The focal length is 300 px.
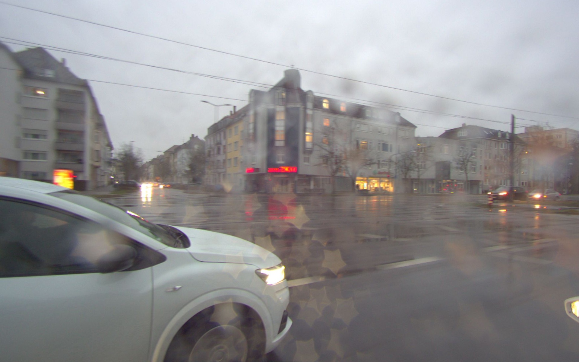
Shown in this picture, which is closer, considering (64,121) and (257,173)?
(64,121)

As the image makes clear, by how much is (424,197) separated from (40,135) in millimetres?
46788

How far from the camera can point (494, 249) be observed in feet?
23.1

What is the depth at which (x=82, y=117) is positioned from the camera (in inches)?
1651

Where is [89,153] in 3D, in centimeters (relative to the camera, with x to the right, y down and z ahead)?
(-3294, -472, 4842)

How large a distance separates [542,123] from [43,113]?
59154 millimetres

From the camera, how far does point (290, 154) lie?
155ft

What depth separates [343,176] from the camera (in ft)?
180

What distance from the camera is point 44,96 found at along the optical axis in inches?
1528

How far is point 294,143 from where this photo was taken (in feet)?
154

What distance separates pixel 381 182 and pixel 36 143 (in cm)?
5556

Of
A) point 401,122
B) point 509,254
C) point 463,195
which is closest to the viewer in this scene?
point 509,254

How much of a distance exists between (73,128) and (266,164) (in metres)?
27.2

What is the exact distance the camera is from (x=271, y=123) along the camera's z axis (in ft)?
157

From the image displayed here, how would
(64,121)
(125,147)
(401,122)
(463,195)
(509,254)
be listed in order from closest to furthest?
1. (509,254)
2. (463,195)
3. (64,121)
4. (125,147)
5. (401,122)

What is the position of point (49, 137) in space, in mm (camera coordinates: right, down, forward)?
(-31938, -5770, 39195)

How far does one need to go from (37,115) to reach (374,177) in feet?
178

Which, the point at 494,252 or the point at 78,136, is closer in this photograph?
the point at 494,252

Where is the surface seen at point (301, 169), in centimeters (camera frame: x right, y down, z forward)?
(158, -224, 4881)

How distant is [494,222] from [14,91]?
51.2 m

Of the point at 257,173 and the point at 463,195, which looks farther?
the point at 257,173

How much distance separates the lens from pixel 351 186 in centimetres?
5554

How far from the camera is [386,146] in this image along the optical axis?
60.2 metres
